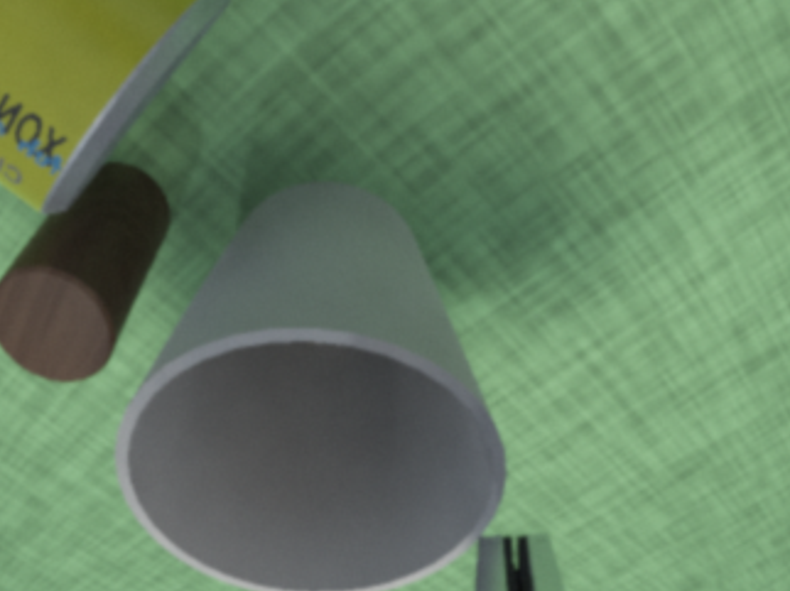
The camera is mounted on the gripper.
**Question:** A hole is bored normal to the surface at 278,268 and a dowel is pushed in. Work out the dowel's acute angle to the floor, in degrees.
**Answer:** 8 deg

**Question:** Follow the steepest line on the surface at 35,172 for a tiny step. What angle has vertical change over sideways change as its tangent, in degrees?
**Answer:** 22 deg

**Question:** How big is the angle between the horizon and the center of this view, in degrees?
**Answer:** 57 deg

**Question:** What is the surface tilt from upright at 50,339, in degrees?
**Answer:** 90 deg

